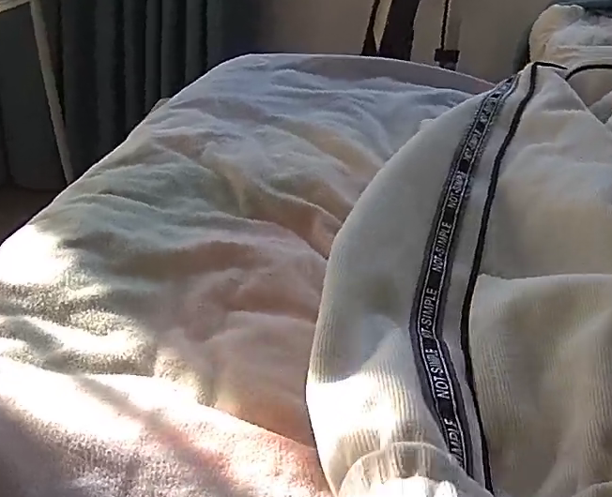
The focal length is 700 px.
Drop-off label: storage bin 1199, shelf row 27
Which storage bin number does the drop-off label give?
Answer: The label gives storage bin 1199.
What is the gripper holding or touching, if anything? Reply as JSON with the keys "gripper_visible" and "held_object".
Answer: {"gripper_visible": false, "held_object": null}
nearer the camera? the spot at (119, 395) or the spot at (207, 55)
Reply in plain English.
Answer: Checking the spot at (119, 395) against the spot at (207, 55), the one with less depth is the spot at (119, 395).
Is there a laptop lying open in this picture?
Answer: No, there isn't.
which one closer to camera, the bed near (107, 301) or the spot at (155, 20)? Reply in plain English.
Answer: In the comparison between the bed near (107, 301) and the spot at (155, 20), the closer to the camera is the bed near (107, 301).
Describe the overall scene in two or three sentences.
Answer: A soft, fuzzy, pastel-coloured cover is spread over what looks like a bed, with bright sunlight falling across part of it. A cream ribbed garment with black and white lettered trim lies on the right. Dark curtain-like folds hang in the background at the upper left.
